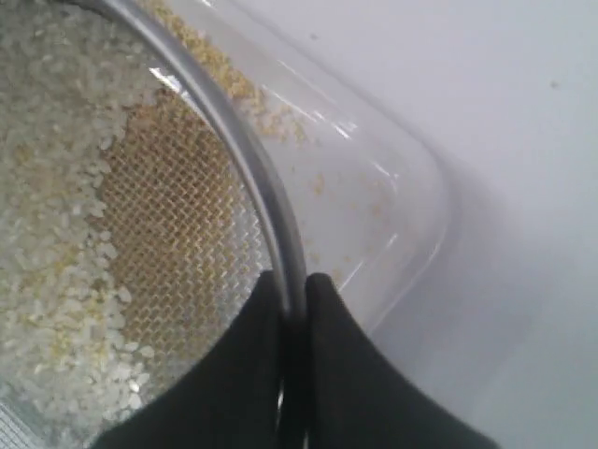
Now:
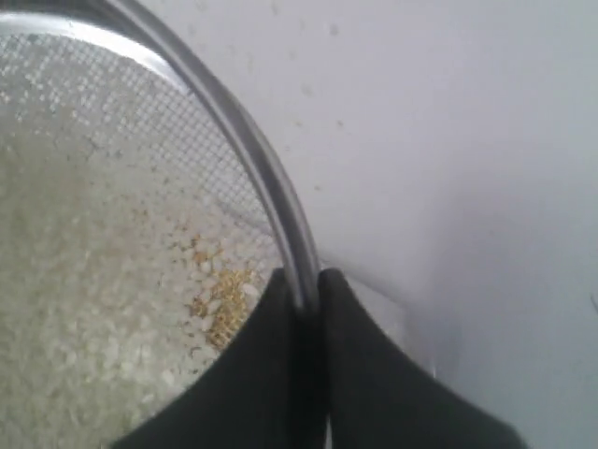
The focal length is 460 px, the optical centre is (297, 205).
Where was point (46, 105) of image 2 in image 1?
out of view
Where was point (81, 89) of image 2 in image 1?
out of view
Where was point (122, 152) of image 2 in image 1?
out of view
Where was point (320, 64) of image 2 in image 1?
out of view
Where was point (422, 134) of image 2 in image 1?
out of view
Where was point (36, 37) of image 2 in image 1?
out of view
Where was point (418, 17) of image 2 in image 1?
out of view
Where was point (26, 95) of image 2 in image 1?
out of view
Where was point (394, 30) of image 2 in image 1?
out of view
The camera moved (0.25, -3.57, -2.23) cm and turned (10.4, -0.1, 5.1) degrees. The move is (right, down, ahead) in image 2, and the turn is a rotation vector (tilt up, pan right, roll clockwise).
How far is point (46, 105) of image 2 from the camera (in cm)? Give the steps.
In image 1: out of view, so can't triangulate
Estimated depth ≈ 12.7 cm
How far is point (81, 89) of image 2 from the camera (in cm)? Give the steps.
In image 1: out of view, so can't triangulate
Estimated depth ≈ 12.5 cm
